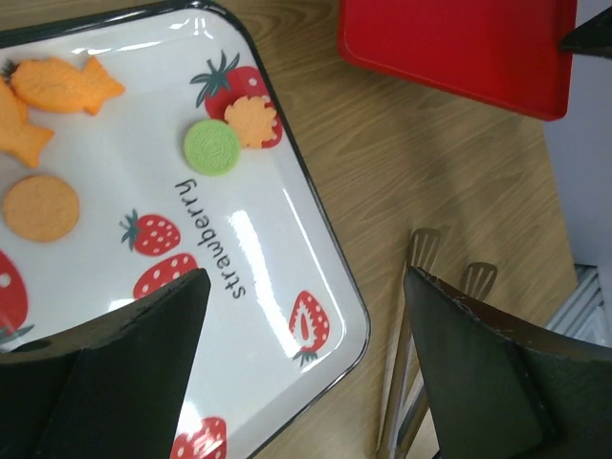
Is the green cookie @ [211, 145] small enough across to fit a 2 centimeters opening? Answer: no
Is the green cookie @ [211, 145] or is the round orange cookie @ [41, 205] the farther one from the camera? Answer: the green cookie
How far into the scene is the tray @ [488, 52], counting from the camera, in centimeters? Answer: 32.7 centimeters
